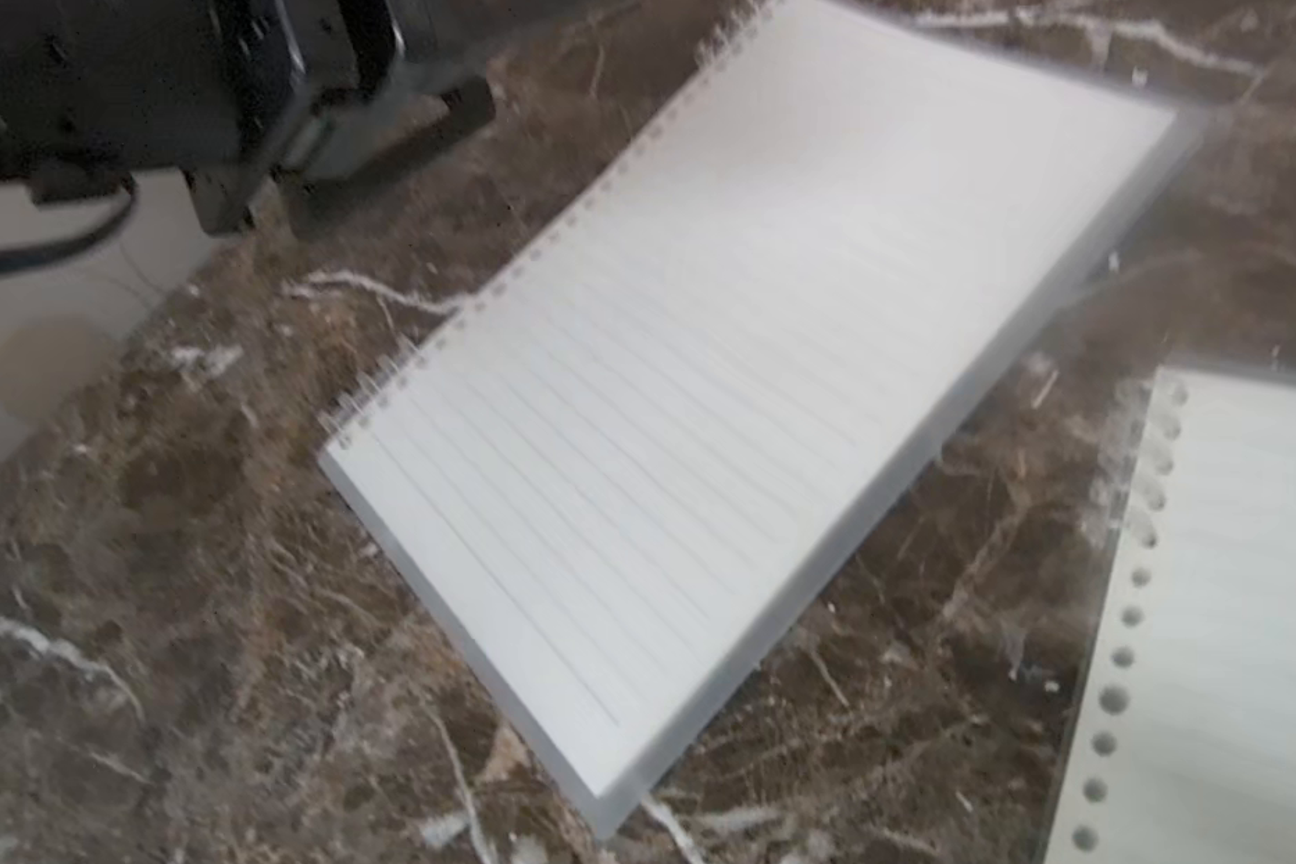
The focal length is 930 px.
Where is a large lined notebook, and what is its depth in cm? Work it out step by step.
Position in the image: (628, 459)
Endpoints: (460, 649), (979, 47)
Size in pixels = √((979 - 460)² + (649 - 47)²) = 795 px
True size ≈ 26.4 cm
Distance from the camera = focal length × true size / size in pixels = 930 × 26.4 / 795 = 30.9 cm
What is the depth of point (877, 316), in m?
0.293
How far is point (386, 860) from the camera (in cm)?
25.4
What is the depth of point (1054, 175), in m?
0.298
